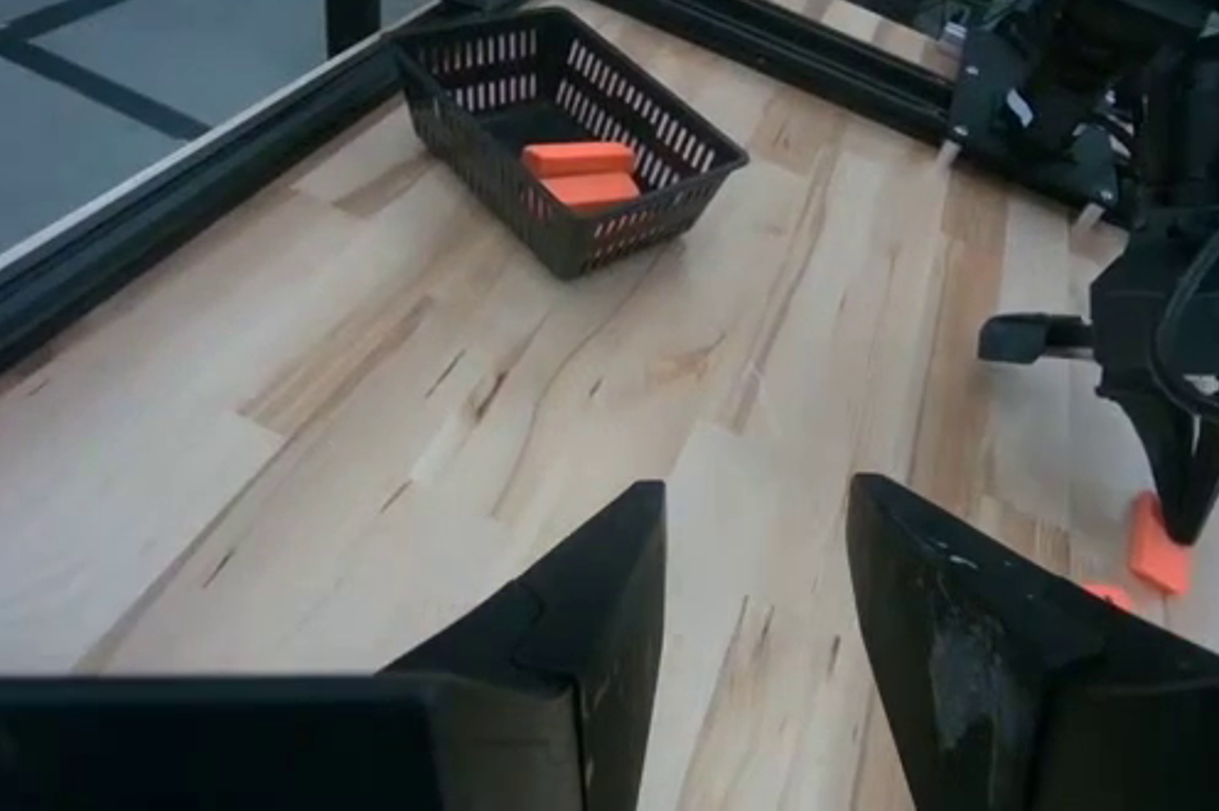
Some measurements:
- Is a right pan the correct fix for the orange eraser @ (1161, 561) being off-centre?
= yes
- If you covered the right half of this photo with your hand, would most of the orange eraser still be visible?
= no
